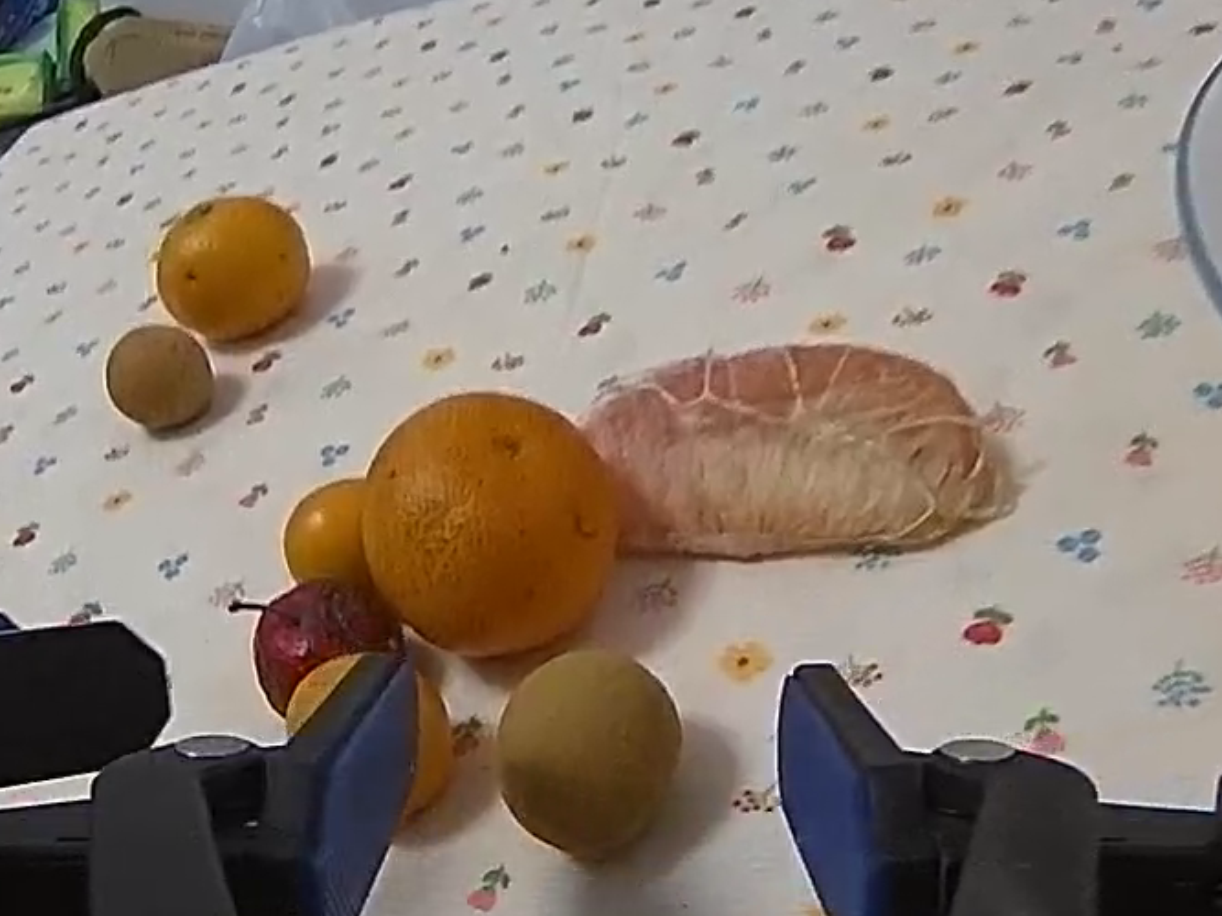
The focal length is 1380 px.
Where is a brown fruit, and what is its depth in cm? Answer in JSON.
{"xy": [589, 750], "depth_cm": 16.7}
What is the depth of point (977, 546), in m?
0.200
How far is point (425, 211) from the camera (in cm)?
35.6
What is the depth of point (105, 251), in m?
0.410
